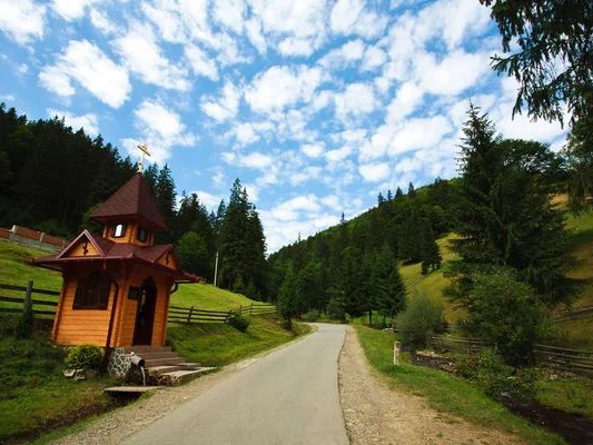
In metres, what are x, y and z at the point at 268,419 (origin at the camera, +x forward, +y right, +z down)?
(6.99, -0.61, 4.21)

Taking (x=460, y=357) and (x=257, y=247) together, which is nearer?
(x=460, y=357)

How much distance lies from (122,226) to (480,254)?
2145cm

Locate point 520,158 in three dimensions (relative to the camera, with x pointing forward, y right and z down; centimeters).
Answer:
(4197, 2771, -793)

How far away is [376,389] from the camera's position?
1103 cm

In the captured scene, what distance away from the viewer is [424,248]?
72.1 metres

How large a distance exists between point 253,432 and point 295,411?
5.68 feet

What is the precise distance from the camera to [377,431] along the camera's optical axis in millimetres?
6964

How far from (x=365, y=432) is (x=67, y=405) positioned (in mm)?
8230

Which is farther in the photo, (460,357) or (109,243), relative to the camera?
(460,357)

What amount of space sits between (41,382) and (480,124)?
1105 inches

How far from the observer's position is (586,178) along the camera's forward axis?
826 centimetres

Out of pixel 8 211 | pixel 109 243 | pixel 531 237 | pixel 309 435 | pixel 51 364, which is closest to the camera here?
pixel 309 435

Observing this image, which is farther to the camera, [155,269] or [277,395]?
[155,269]

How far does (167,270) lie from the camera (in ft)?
50.4

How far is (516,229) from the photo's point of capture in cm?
2135

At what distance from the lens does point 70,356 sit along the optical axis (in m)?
11.6

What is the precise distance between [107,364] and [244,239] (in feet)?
152

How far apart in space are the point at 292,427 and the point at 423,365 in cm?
1592

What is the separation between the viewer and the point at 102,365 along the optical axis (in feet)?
40.1

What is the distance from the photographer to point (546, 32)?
6.30 metres

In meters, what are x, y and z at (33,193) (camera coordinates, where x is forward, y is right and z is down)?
(50.85, -41.86, -4.67)

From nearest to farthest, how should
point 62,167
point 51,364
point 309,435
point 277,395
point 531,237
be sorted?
point 309,435 → point 277,395 → point 51,364 → point 531,237 → point 62,167
